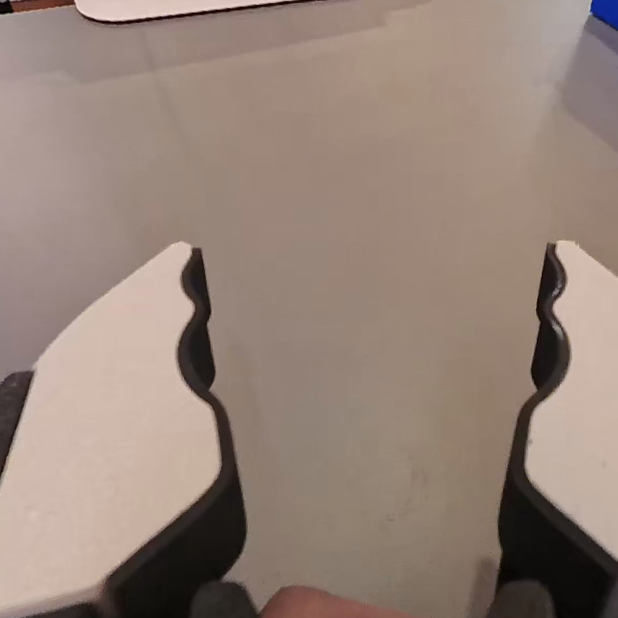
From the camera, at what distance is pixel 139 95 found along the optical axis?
13.99 inches

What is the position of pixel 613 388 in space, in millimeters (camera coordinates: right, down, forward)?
(45, 11, 80)

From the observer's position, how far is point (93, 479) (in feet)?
0.250

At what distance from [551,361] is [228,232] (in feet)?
0.668

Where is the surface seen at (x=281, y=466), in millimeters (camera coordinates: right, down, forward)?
(-8, 53, 202)

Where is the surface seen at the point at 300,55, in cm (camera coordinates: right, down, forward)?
(-0.4, -17.2, 38.7)

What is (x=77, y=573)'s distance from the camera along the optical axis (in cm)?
6.6

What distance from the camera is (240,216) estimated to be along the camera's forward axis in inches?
11.19

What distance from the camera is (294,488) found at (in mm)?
197

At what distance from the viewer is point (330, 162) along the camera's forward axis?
0.311 metres

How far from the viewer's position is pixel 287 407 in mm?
217

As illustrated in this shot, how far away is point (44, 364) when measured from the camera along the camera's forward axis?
9.5cm

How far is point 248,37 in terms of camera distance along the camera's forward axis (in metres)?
0.405
